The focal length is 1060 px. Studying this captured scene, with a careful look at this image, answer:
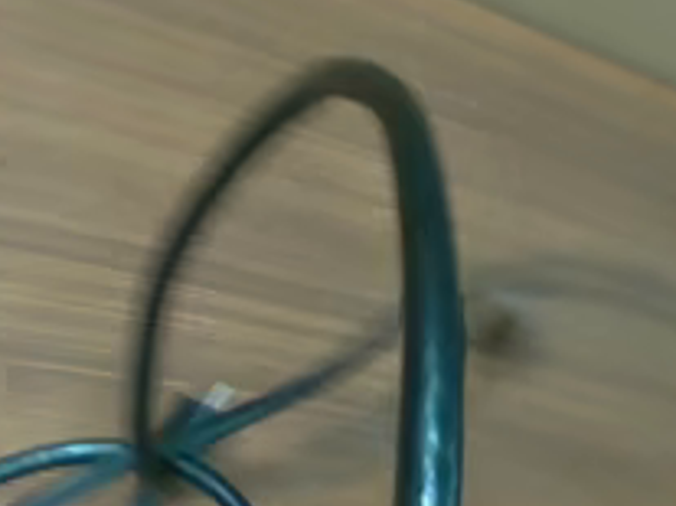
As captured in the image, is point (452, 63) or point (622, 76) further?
point (622, 76)

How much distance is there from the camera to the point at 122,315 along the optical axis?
415mm

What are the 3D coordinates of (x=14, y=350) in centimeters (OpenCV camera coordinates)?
(-11.5, 3.6, 38.9)

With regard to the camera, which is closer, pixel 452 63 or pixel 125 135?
pixel 125 135

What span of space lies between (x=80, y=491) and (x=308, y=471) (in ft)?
0.292

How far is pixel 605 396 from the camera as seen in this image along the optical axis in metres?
0.509

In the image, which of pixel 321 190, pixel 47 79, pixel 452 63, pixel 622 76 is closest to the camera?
pixel 47 79

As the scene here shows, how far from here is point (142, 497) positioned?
0.381 m

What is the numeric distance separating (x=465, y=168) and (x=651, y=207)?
12.9 centimetres

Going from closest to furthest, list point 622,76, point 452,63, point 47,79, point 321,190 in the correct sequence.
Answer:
point 47,79 → point 321,190 → point 452,63 → point 622,76

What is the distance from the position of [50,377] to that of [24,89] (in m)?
0.128

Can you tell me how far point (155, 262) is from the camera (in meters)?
0.433

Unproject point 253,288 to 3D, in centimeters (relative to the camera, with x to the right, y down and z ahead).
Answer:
(-3.4, 1.5, 44.8)

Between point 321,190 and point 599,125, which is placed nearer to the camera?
point 321,190

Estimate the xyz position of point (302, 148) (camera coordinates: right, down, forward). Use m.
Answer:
(-0.016, -0.048, 0.500)

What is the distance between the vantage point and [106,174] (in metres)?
0.444

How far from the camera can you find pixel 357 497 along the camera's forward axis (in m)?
0.419

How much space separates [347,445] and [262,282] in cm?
7.8

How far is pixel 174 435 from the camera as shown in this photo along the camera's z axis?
0.398 metres

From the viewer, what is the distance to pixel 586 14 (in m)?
0.627

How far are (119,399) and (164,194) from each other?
9.6 centimetres

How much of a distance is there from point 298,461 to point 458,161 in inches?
7.76

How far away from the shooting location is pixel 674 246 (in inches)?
23.24
